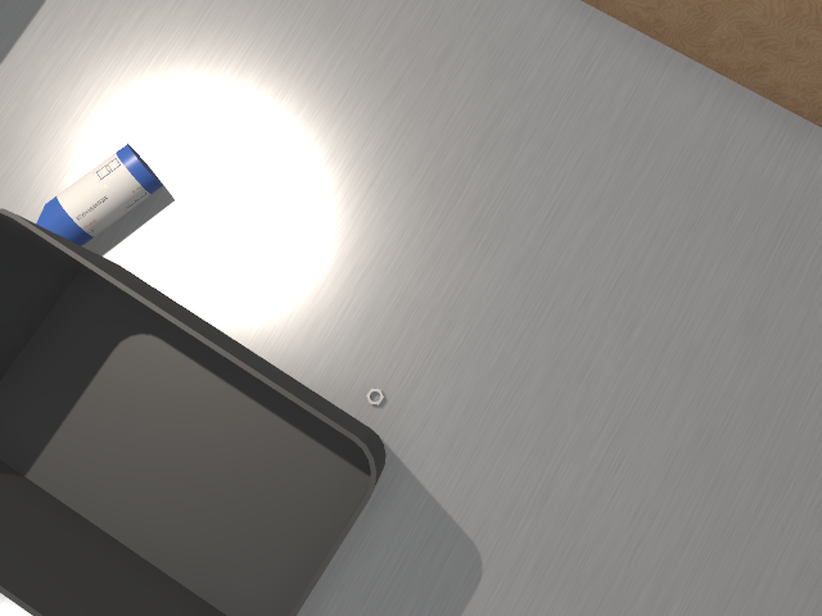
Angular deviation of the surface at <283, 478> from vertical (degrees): 90
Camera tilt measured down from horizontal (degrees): 82
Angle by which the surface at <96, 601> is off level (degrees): 90
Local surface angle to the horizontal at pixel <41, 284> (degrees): 90
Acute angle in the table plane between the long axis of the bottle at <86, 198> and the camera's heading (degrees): 51
